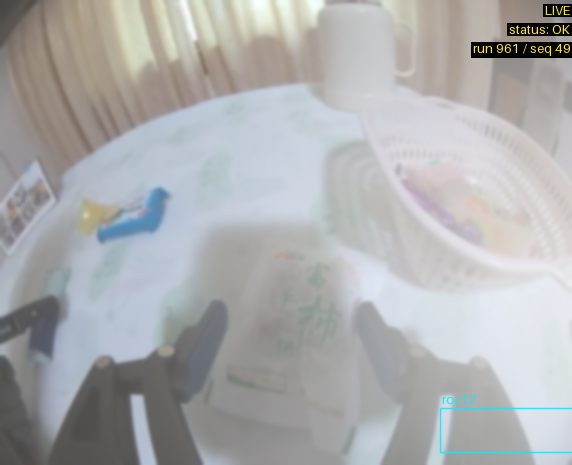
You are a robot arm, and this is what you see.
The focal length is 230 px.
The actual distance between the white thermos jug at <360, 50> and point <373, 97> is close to 7.7 centimeters.
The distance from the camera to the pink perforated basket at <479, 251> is 5.3 centimeters.
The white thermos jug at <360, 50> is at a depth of 24.1 centimeters.
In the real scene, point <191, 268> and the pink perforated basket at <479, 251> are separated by 17.0 centimeters, point to point.
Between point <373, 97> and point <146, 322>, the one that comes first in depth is point <146, 322>.
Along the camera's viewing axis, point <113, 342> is 12.7 centimeters out.
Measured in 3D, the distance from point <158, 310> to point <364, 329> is 13.5 centimeters.
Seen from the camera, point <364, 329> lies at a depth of 9.8 centimeters.
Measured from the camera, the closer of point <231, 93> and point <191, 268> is point <191, 268>.
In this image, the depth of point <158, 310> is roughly 14.1 centimeters.
